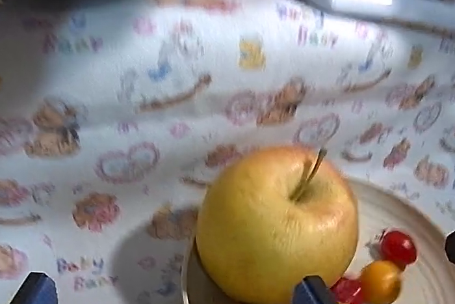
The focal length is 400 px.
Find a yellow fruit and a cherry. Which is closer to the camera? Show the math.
Yellow fruit: at (262, 234), depth ≈ 18.0 cm
Cherry: at (395, 243), depth ≈ 23.8 cm
Depths: 18.0 < 23.8
Answer: yellow fruit
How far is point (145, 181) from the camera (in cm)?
24.4
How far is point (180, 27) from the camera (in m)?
0.185
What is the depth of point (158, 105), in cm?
20.2
